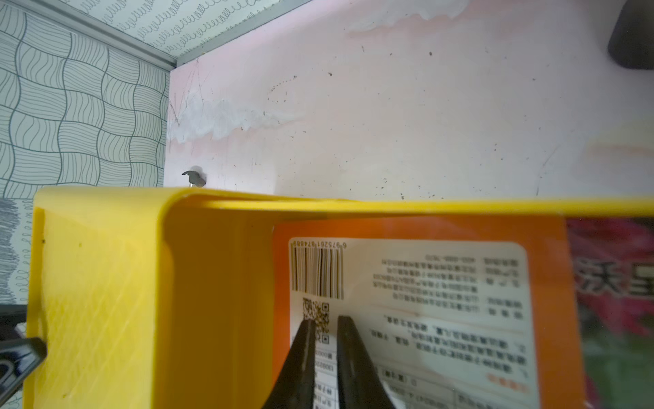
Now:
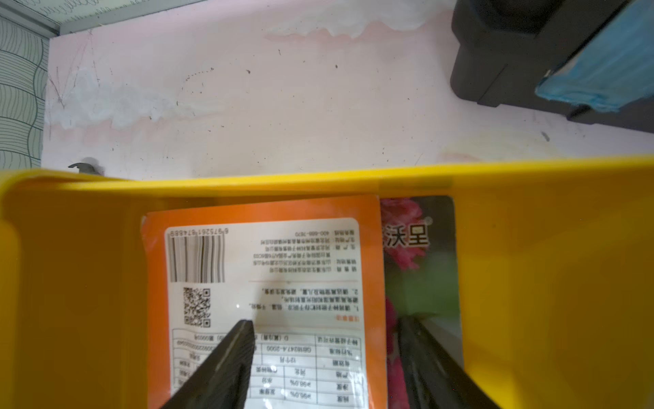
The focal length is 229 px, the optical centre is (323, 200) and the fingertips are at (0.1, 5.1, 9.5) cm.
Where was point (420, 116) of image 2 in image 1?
[553, 99]
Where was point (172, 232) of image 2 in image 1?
[295, 242]
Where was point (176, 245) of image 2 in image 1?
[297, 255]
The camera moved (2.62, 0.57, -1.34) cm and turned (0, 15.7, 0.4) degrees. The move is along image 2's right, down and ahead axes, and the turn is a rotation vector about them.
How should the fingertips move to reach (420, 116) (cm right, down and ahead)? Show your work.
In image 1: (553, 99)
Lens distortion: small
Corrected for the turn = (553, 99) rotated by (0, -15.7, -0.4) degrees = (452, 117)
Parallax in x = 452 - 420 = 32 px
Pixels from centre = 452 - 323 = 129 px
Depth = (focal length * move right - pixels from centre * move ahead) / parallax = (229 * 2.62 - 129 * (-1.34)) / 32 = (599.98 - (-172.86)) / 32 = 772.84 / 32 = 24.2 cm
Right of the camera ~ 10.2 cm
Down from the camera ~ -8.2 cm
Offset = (right, down, depth) - fingertips = (10.2, -8.2, 24.2) - (0.1, 5.1, 9.5) = (10.1, -13.3, 14.7) cm
If I closed now, would that point be between the fingertips? no
